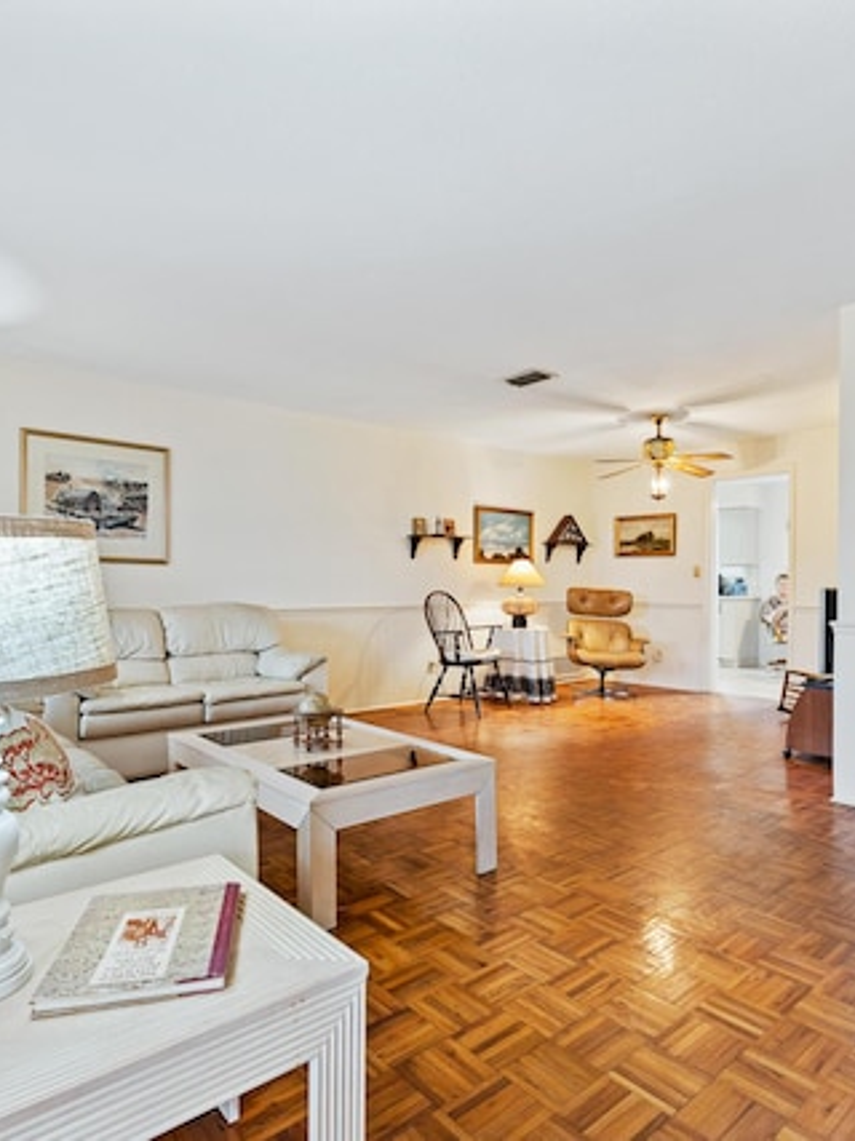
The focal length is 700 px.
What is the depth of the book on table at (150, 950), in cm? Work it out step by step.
Opposite edges: (42, 974), (238, 944)
True size ≈ 30.3 cm
Apparent size = √((238 - 42)² + (974 - 944)²) = 198 px
Distance = focal length × true size / apparent size = 700 × 30.3 / 198 = 107.1 cm
